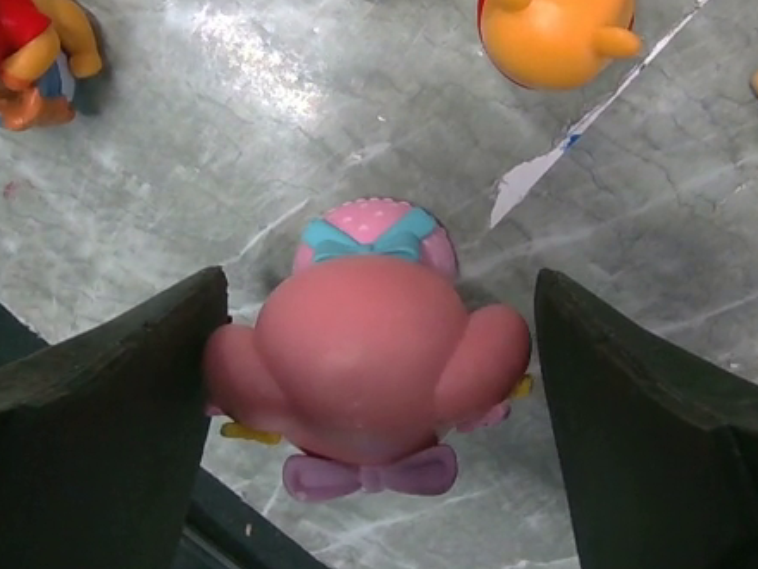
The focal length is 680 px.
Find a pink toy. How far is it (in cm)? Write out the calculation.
Position in the image: (366, 361)
Edges: (281, 285), (449, 431)
Apparent size = √((449 − 281)² + (431 − 285)²) = 223 px
True size ≈ 3.7 cm
Distance from the camera = focal length × true size ÷ apparent size = 680 × 3.7 ÷ 223 = 11.3 cm
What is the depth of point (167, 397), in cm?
11.4
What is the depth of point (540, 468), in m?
0.171
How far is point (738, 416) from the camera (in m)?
0.071
